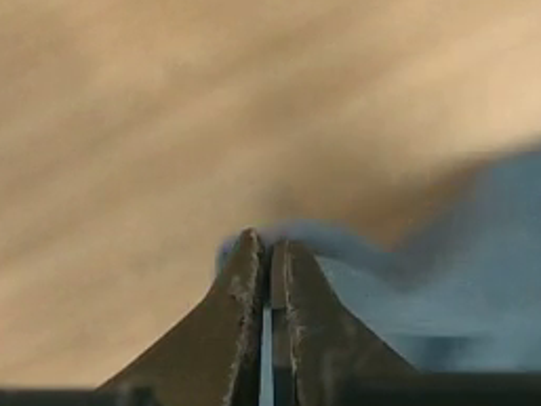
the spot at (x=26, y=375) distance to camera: 23.6cm
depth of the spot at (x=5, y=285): 23.1cm
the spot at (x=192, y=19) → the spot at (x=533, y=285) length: 10.8cm
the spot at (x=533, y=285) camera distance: 20.7cm
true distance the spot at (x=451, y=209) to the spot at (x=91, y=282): 9.8cm
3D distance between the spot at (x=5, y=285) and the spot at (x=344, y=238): 9.5cm
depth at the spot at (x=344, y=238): 21.2cm
